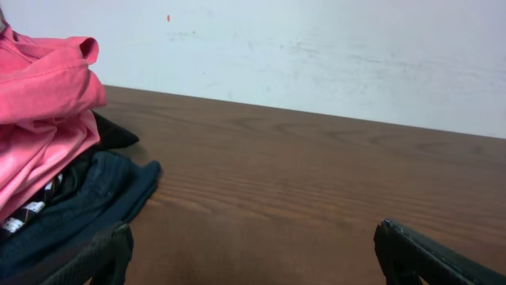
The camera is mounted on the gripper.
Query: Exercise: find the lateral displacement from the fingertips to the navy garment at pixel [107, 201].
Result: Left by 16.3 centimeters.
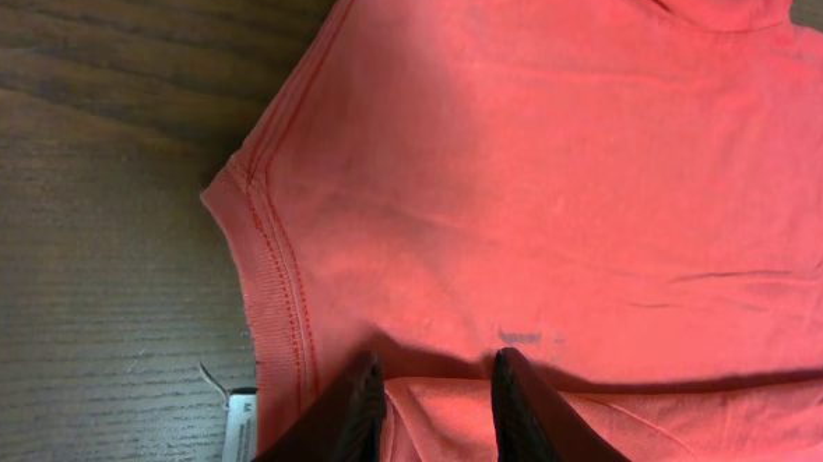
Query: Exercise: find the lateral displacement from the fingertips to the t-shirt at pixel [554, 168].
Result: Right by 5.7 centimeters.
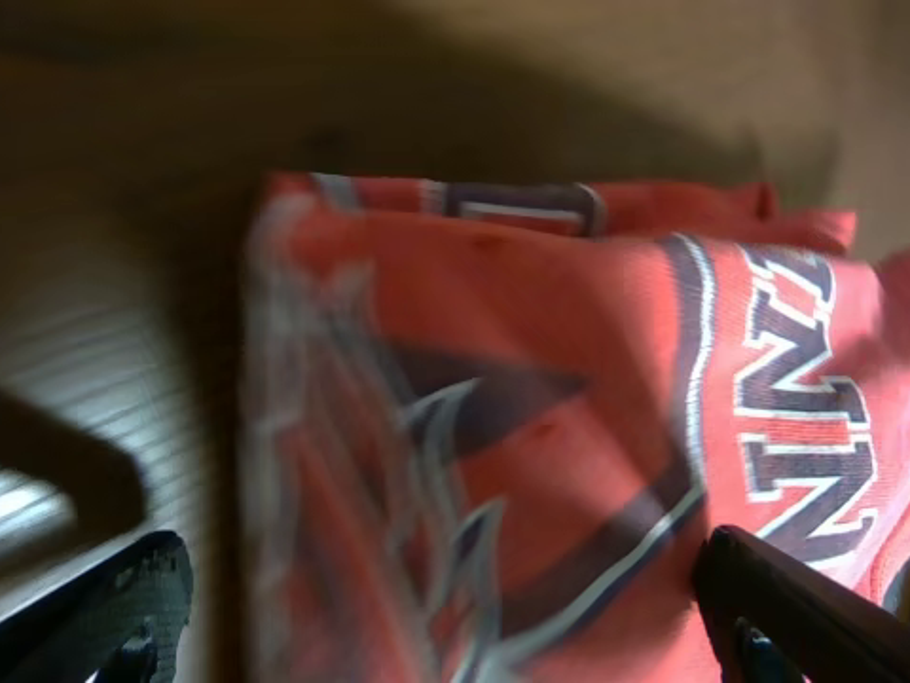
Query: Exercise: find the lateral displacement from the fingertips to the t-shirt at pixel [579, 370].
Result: Right by 2.0 centimeters.
